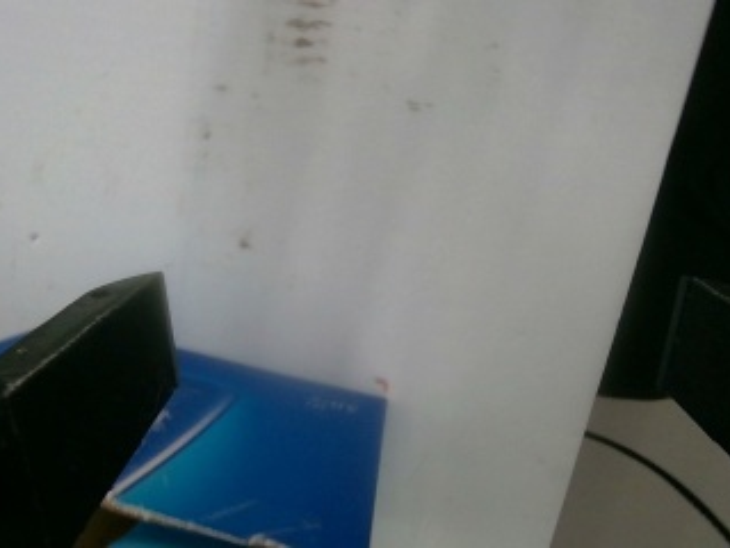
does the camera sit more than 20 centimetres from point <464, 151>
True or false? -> True
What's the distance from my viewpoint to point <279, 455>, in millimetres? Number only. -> 256
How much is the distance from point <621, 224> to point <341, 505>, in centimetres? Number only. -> 23.9
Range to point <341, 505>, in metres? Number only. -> 0.228
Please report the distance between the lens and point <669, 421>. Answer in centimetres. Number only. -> 92.9
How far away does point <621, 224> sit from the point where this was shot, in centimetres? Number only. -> 31.4
